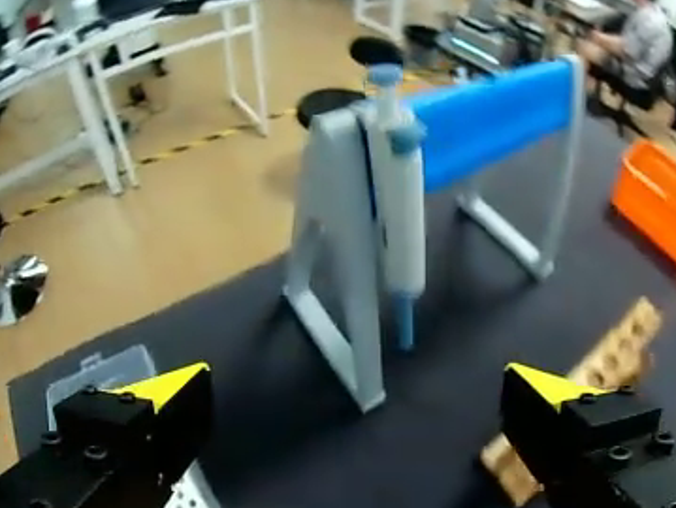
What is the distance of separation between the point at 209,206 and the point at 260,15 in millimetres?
2590

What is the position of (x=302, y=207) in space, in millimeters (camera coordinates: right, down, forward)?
(-26, -34, 293)

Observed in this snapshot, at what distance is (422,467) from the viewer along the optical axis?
0.340 meters

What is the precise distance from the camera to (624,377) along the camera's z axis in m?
0.309

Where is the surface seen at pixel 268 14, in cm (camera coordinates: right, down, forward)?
(-69.0, -226.8, 327.6)

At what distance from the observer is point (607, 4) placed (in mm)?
3098

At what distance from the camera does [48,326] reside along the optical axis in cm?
124.4

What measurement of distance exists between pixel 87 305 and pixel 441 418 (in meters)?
1.426

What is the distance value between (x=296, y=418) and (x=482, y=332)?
22.8 centimetres

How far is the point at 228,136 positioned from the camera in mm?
1968

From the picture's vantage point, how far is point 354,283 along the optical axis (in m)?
0.269

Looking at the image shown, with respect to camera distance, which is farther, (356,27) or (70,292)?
(356,27)

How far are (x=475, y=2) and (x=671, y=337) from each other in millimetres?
2866

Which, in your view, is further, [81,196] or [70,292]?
[81,196]

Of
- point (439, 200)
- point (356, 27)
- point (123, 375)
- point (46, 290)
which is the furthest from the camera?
point (356, 27)

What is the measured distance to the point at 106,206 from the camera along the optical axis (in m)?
1.645

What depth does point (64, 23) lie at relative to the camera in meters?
3.346

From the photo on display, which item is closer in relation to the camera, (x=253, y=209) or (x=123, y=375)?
(x=123, y=375)

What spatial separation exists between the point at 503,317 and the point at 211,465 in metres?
0.361

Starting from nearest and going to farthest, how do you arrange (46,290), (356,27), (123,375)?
(123,375) < (46,290) < (356,27)

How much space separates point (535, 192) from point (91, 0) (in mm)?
1717

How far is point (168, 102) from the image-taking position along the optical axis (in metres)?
2.221

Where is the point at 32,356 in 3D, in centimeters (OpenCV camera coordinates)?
(-115.5, 41.2, 115.7)
